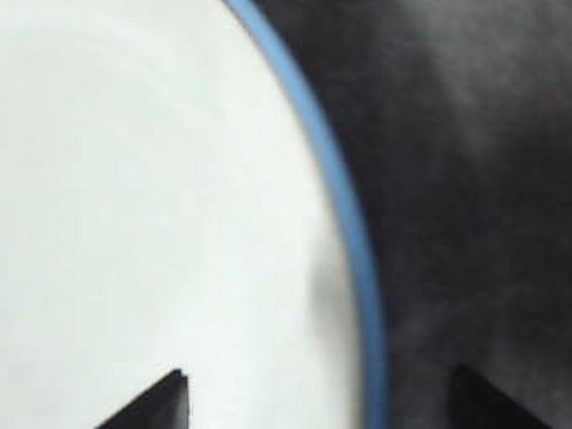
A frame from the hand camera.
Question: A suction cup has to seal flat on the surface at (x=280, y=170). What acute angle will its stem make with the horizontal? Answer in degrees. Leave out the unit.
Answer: 57

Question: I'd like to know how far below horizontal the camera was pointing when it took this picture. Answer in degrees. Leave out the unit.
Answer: 58

